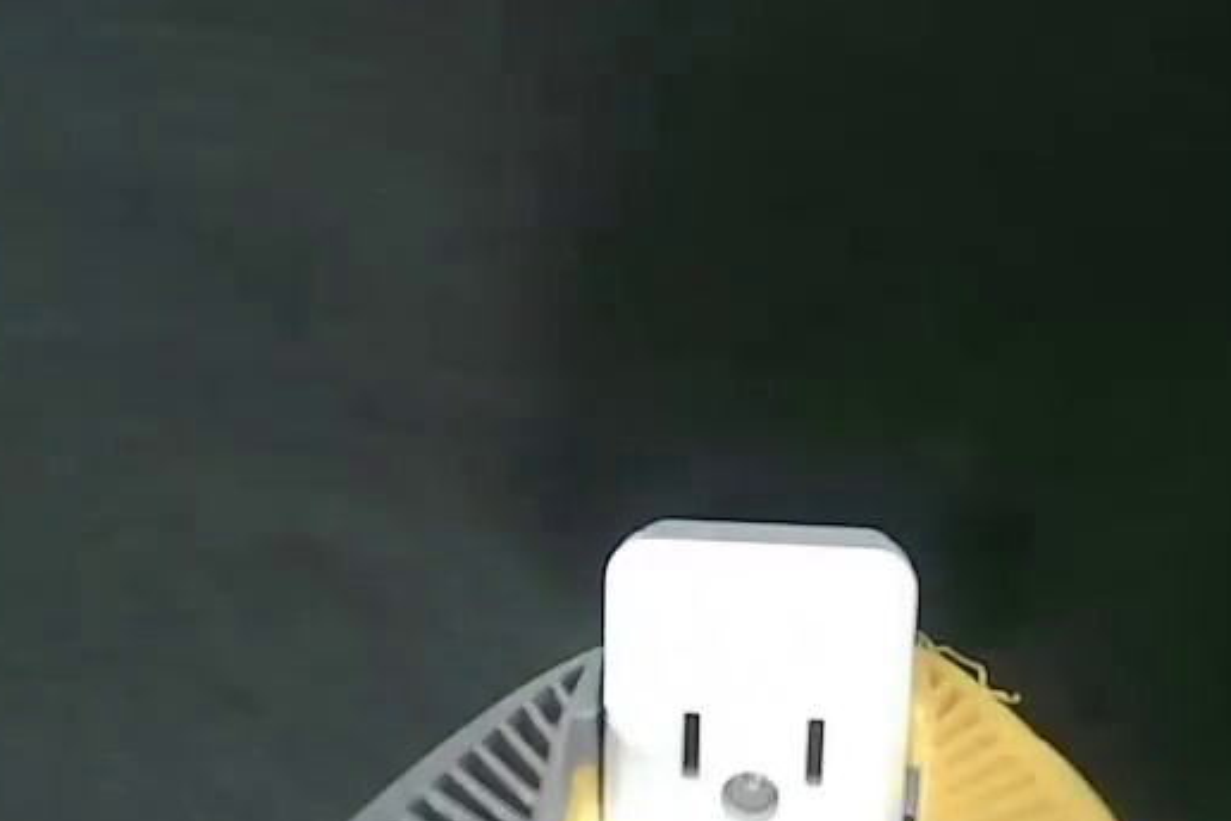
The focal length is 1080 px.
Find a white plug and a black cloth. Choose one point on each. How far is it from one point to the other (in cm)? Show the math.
White plug: pixel (759, 640), depth ≈ 10.3 cm
Black cloth: pixel (392, 282), depth ≈ 11.6 cm
Difference in the image plane ≈ 5.3 cm
Depth difference = 11.6 − 10.3 = 1.3 cm
Straight-line distance = √(difference in the image plane² + depth difference²) = √(5.3² + 1.3²) = 5.5 cm
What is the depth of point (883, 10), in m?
0.10
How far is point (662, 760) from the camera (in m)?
0.11
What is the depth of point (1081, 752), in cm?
13.2
